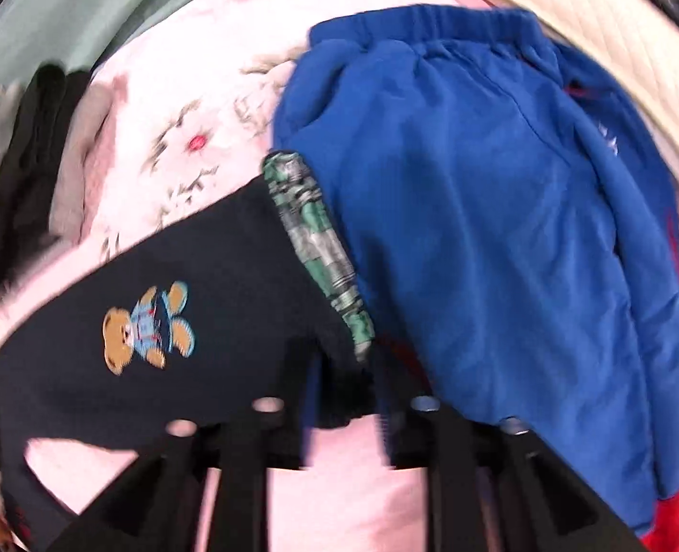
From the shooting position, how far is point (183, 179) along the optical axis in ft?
0.552

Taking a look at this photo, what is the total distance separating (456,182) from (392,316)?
69mm

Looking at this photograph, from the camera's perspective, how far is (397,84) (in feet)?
0.491

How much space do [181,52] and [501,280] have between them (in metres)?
0.341

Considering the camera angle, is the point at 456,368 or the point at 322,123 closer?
the point at 456,368

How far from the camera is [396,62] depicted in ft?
0.500

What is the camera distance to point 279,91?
17.5 cm

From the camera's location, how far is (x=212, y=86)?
0.188m

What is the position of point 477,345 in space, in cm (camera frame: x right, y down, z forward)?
(5.3, 2.7, 10.2)

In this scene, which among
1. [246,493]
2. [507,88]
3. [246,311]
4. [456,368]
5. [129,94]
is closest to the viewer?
[246,493]

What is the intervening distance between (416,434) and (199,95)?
260 mm

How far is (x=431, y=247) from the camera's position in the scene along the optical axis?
0.113m

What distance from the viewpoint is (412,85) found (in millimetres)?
150

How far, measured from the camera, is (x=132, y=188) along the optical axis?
17.5 centimetres

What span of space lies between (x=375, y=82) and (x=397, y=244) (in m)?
0.109

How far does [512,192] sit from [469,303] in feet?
0.244

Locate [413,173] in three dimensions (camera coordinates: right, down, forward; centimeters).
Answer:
(3.4, -4.7, 12.8)

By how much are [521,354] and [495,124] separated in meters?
0.132

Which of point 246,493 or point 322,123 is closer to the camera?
point 246,493

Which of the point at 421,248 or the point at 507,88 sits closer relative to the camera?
the point at 421,248

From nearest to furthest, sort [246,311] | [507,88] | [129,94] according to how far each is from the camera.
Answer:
[246,311]
[507,88]
[129,94]

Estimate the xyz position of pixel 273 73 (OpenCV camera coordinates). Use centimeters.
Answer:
(-5.2, -15.3, 18.2)

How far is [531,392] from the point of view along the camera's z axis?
0.102m
